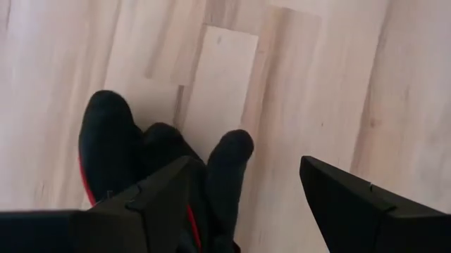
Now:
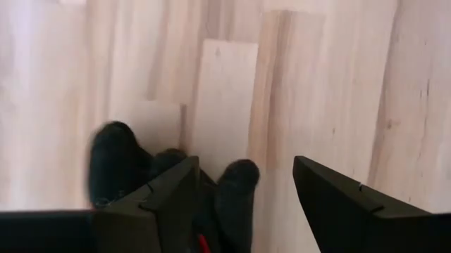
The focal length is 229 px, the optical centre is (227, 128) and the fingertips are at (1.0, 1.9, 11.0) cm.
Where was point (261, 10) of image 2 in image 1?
[264, 5]
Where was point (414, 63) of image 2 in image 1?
[397, 70]
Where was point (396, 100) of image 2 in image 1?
[379, 102]
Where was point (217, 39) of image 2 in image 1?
[220, 27]
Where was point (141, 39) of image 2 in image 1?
[146, 19]
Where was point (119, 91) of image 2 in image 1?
[117, 67]
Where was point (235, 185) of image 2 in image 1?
[230, 153]
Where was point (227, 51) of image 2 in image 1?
[228, 39]
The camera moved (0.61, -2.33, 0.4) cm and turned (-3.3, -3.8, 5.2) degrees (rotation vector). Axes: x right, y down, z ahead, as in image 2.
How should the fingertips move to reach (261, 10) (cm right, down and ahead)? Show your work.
Same point in image 1: (264, 5)
Lens distortion: small
With the camera's turn undone = (264, 5) rotated by (3.3, 3.8, -5.2) degrees = (269, -18)
Disparity in y = -18 - 10 = -28 px
Pixels from centre = -18 - 128 = -146 px
Depth = (focal length · move down - pixels from centre · move ahead) / disparity = (229 · (-2.33) - (-146) · 0.4) / (-28) = (-533.57 - (-58.4)) / (-28) = -475.17 / (-28) = 17.0 cm
Right of the camera = (x - centre x) · depth / focal length = (261 - 227) · 17.0 / 229 = 2.5 cm
Down from the camera = (y - centre y) · depth / focal length = (10 - 128) · 17.0 / 229 = -8.8 cm
Offset = (right, down, depth) - fingertips = (2.5, -8.8, 17.0) - (1.0, 1.9, 11.0) = (1.5, -10.7, 6.0) cm
Between the fingers? no
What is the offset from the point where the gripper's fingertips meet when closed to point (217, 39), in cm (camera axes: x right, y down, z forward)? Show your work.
Same point in image 1: (220, 27)
Lens distortion: small
With the camera's turn undone = (220, 27) rotated by (3.3, 3.8, -5.2) degrees = (225, 11)
Disparity in y = 11 - 39 = -28 px
Pixels from centre = 11 - 128 = -117 px
Depth = (focal length · move down - pixels from centre · move ahead) / disparity = (229 · (-2.33) - (-117) · 0.4) / (-28) = (-533.57 - (-46.8)) / (-28) = -486.77 / (-28) = 17.4 cm
Right of the camera = (x - centre x) · depth / focal length = (217 - 227) · 17.4 / 229 = -0.8 cm
Down from the camera = (y - centre y) · depth / focal length = (39 - 128) · 17.4 / 229 = -6.8 cm
Offset = (right, down, depth) - fingertips = (-0.8, -6.8, 17.4) - (1.0, 1.9, 11.0) = (-1.8, -8.7, 6.4) cm
Between the fingers? no
